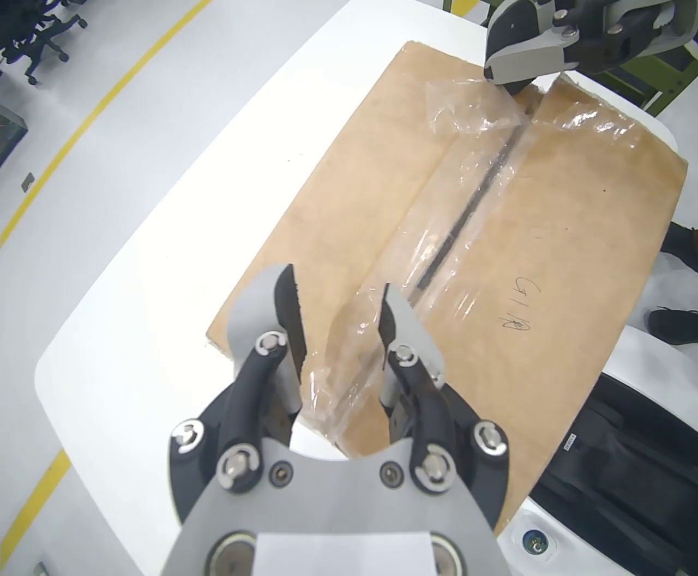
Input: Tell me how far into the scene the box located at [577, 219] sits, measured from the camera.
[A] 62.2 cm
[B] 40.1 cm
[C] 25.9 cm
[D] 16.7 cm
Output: D
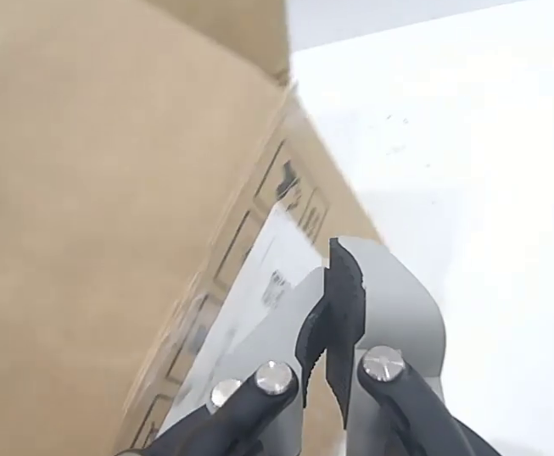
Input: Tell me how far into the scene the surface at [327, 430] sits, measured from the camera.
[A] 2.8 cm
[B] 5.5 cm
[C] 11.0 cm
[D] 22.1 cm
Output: D
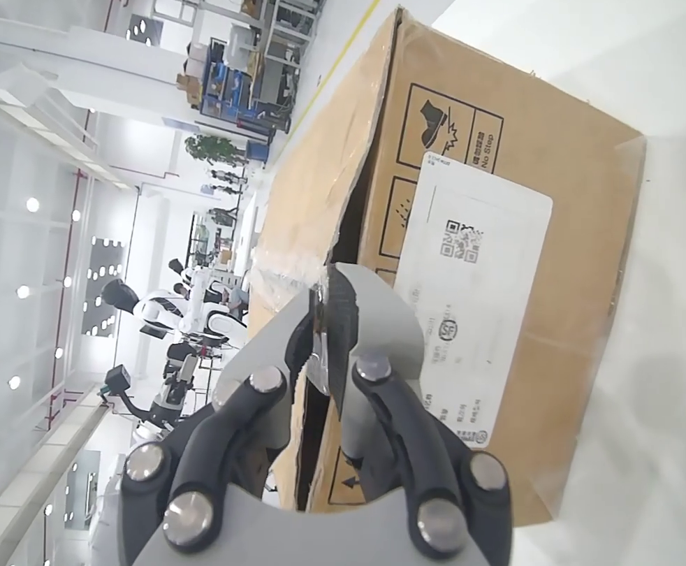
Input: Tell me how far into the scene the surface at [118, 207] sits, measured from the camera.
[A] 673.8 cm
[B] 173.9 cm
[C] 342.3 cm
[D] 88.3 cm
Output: A
